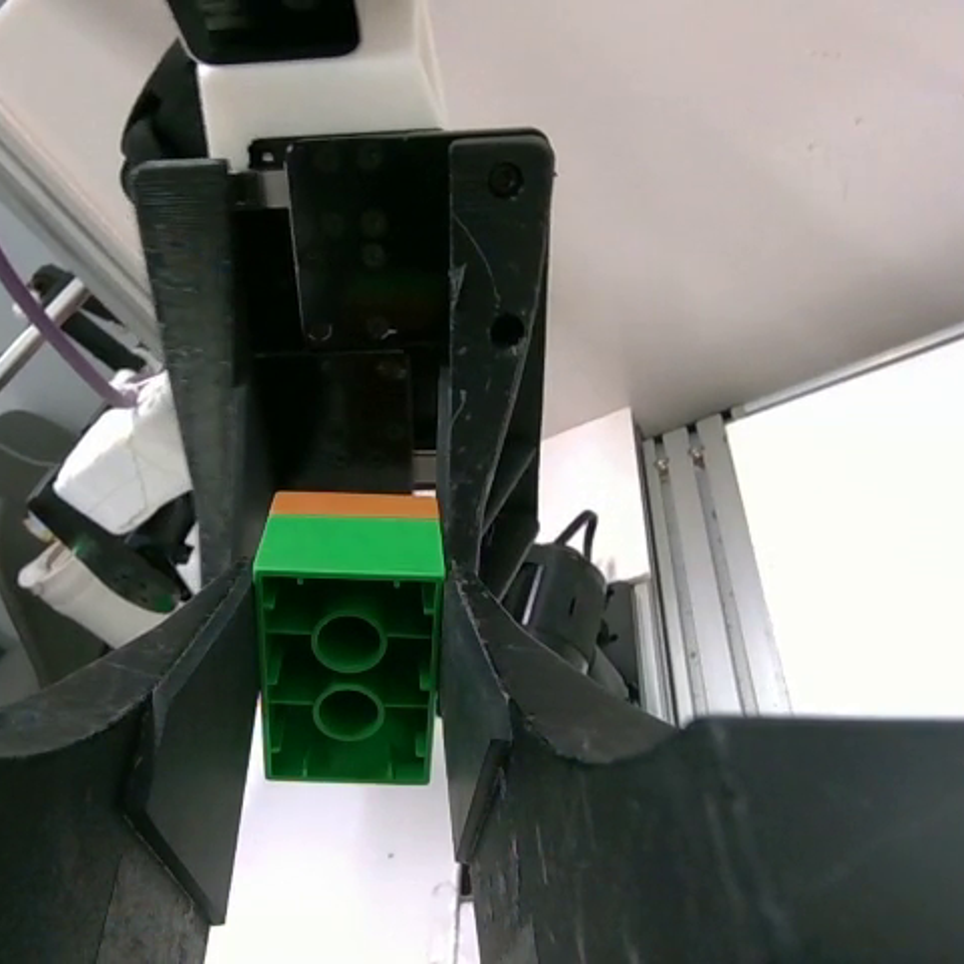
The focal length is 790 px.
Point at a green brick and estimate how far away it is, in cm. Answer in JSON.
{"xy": [348, 587], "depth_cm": 13.6}
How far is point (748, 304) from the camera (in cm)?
62.6
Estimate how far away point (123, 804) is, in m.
0.070
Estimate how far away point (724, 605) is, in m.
0.527
